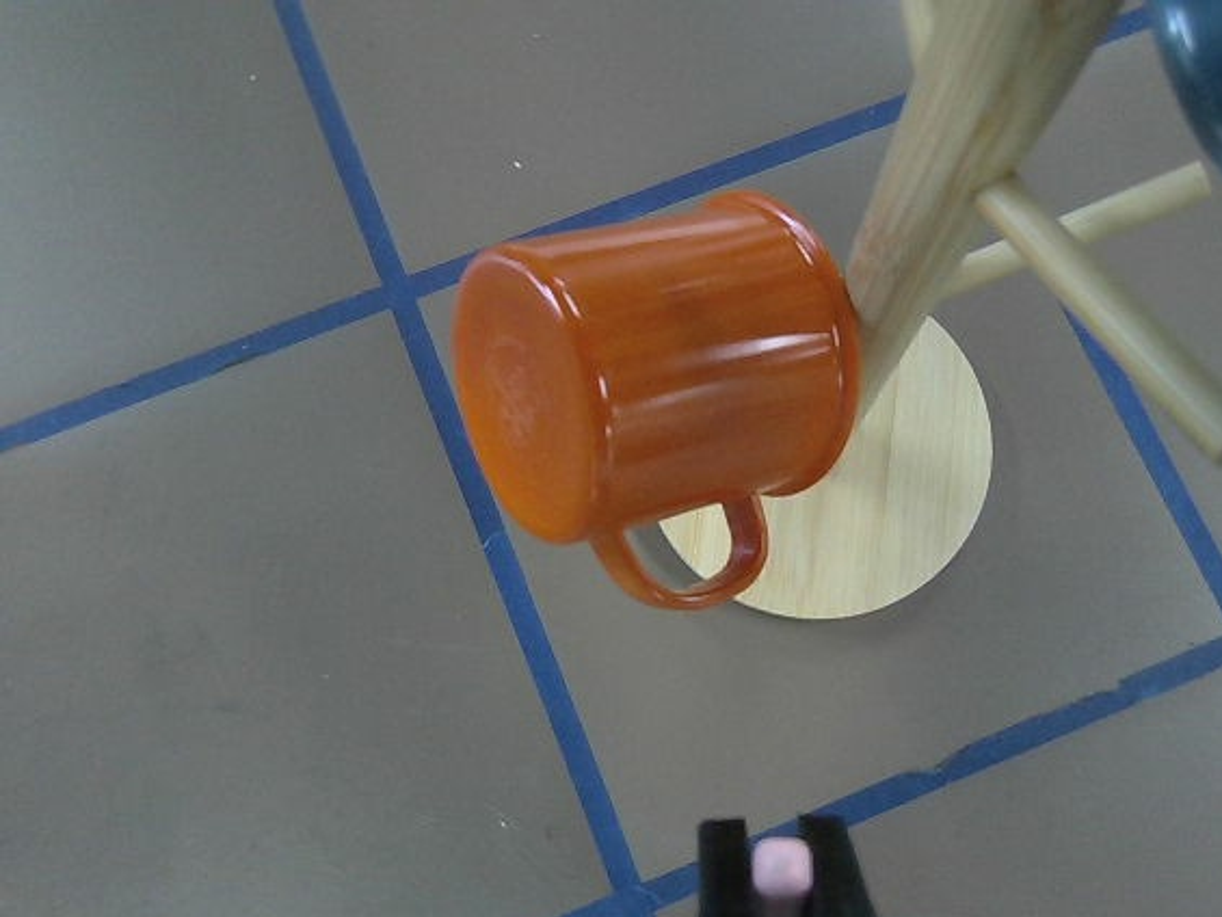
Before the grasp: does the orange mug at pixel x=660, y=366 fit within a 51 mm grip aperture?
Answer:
No
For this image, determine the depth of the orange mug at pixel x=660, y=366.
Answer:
Depth: 203 mm.
